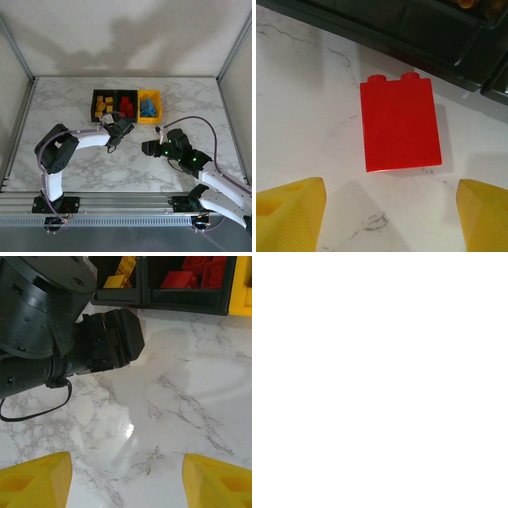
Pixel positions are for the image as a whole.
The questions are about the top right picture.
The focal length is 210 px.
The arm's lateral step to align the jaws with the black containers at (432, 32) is 17 mm to the right.
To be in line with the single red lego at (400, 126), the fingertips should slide 4 mm to the right.
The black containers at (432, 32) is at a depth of 86 mm.
